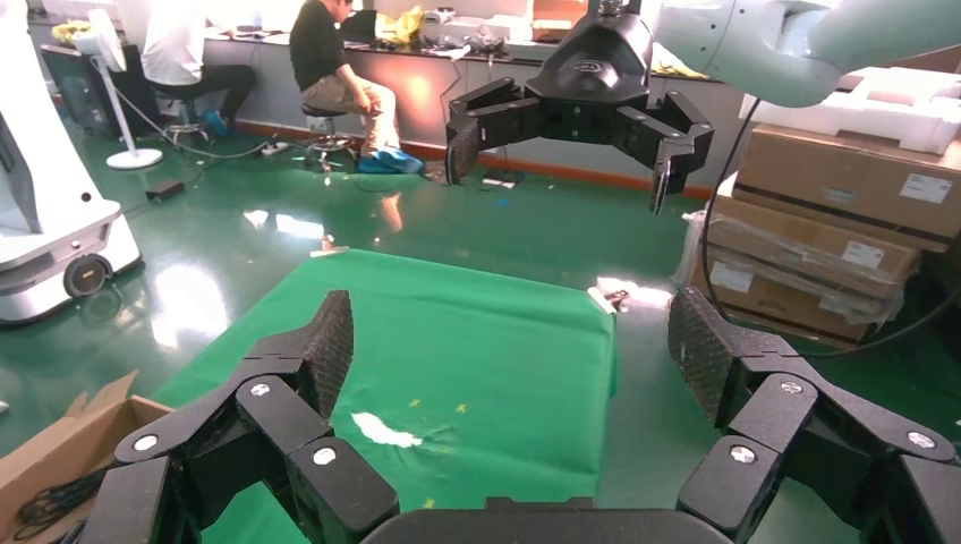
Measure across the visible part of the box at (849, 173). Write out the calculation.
True size: about 27.9 cm
Endpoints: (845, 228), (853, 136)
Apparent size = sqrt((853 - 845)^2 + (228 - 136)^2) = 92 px
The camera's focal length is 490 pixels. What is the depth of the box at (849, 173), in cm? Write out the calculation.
Distance from the camera = focal length * true size / apparent size = 490 * 27.9 / 92 = 148.6 cm
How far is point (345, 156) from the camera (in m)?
3.292
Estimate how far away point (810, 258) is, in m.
1.625
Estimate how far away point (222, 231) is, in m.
2.397
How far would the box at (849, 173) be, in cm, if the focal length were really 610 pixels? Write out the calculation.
Distance from the camera = focal length * true size / apparent size = 610 * 27.9 / 92 = 185.0 cm
